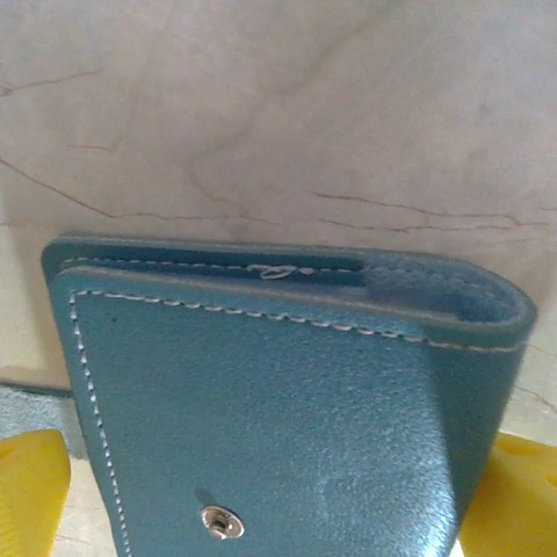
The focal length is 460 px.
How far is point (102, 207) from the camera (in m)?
0.081
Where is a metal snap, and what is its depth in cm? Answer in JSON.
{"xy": [217, 523], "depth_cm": 9.0}
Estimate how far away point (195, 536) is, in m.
0.095
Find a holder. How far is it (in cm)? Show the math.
Pixel: (274, 406)
Opposite edges: (73, 394), (503, 414)
Apparent span = sqrt((503 - 73)^2 + (414 - 394)^2) = 430 px
True span: about 6.9 cm
Distance = focal length * true span / apparent span = 460 * 6.9 / 430 = 7.4 cm
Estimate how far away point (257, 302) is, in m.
0.063
